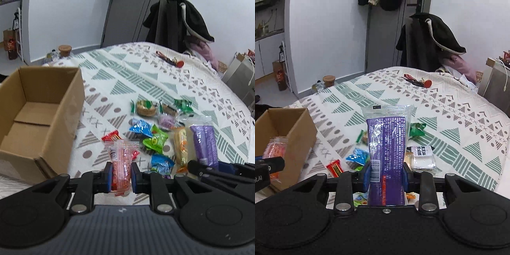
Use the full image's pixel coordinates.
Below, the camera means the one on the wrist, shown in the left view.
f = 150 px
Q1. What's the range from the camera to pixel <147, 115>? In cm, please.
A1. 33.2 cm

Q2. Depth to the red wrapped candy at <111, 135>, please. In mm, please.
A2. 272 mm

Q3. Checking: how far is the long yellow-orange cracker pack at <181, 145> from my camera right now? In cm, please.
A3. 26.4 cm

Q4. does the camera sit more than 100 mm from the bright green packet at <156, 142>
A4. Yes

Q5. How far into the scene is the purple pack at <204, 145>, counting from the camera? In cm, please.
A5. 18.0 cm

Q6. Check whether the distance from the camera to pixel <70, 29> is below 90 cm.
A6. No

